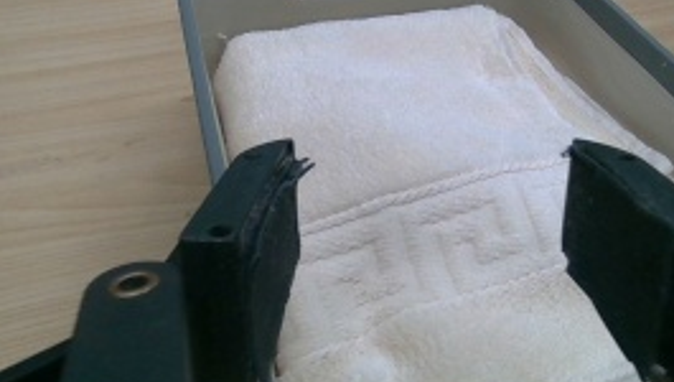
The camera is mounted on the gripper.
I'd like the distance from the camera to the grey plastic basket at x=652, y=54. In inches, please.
8.9 inches
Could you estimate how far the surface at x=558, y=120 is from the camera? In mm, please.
237 millimetres
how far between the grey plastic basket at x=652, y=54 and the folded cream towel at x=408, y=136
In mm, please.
113 millimetres
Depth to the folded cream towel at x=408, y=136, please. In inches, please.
8.9 inches
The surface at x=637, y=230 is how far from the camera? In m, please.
0.076 metres
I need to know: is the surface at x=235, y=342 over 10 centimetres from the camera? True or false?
false
